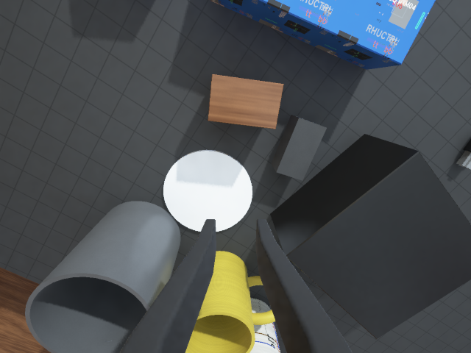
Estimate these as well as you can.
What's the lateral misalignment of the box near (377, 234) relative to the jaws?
Probably 11.3 cm right.
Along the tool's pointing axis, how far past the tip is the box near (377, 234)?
Approx. 5.4 cm.
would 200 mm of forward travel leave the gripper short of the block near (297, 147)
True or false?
False
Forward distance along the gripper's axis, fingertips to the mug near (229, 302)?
5.3 cm or so.
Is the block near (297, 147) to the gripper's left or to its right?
Pretty sure it's right.
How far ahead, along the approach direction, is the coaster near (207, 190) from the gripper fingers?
Roughly 11.7 cm ahead of the tips.
